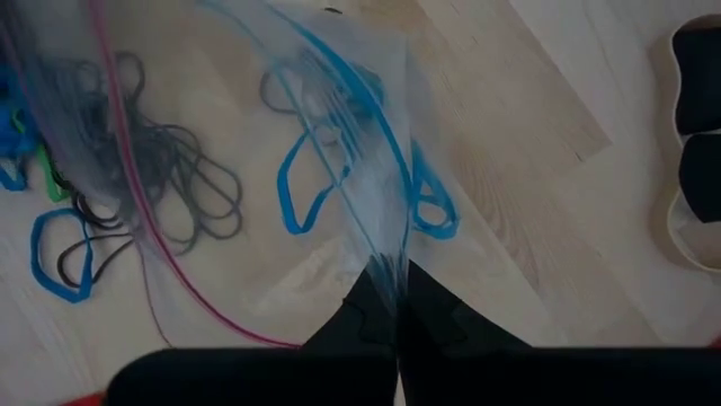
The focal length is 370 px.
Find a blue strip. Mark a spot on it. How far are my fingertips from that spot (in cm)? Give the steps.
Where the fingertips would meet: pixel (396, 270), depth ≈ 11.0 cm
Blue strip: pixel (56, 288), depth ≈ 25.4 cm
Forward = object depth − fingertip depth = 25.4 − 11.0 = 14.4 cm
Right of the fingertips ≈ -22.6 cm
Down from the fingertips ≈ 3.9 cm
Distance = √(forward² + right² + down²) = √(14.4² + (-22.6)² + 3.9²) = 27.1 cm
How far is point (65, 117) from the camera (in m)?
0.243
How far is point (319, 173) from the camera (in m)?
0.231
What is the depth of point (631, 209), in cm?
21.2
